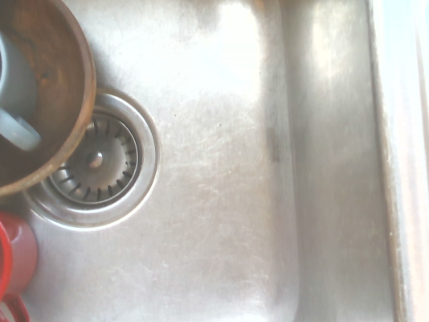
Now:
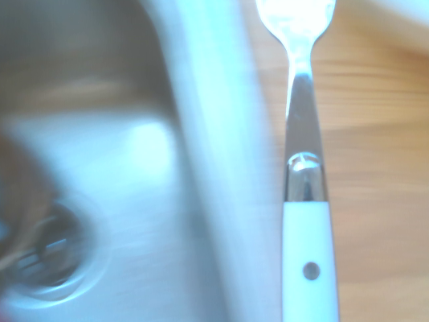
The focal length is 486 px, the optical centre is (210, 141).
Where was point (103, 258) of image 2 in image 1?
[171, 173]
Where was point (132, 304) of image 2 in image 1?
[204, 232]
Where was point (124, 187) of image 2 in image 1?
[201, 89]
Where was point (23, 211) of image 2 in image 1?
[76, 107]
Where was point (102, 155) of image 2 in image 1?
[175, 45]
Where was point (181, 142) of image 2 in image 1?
[281, 34]
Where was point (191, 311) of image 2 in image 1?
[276, 246]
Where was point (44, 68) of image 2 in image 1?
out of view
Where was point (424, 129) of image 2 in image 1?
out of view
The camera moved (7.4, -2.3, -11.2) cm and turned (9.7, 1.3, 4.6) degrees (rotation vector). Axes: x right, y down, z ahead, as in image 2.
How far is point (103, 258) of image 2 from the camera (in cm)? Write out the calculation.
In image 1: (171, 173)
Lens distortion: small
With the camera's turn undone = (171, 173) rotated by (-9.7, -1.3, -4.6) degrees = (165, 261)
Parallax in x = 165 - 103 = 62 px
Pixels from centre = 165 - 210 = -45 px
Depth = (focal length * move right - pixels from centre * move ahead) / parallax = (486 * 7.4 - (-45) * (-11.2)) / 62 = (3596.4 - 504) / 62 = 3092.4 / 62 = 49.9 cm
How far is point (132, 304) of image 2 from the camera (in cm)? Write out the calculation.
In image 1: (204, 232)
Lens distortion: small
With the camera's turn undone = (204, 232) rotated by (-9.7, -1.3, -4.6) degrees = (203, 321)
Parallax in x = 203 - 132 = 71 px
Pixels from centre = 203 - 210 = -7 px
Depth = (focal length * move right - pixels from centre * move ahead) / parallax = (486 * 7.4 - (-7) * (-11.2)) / 71 = (3596.4 - 78.4) / 71 = 3518 / 71 = 49.5 cm
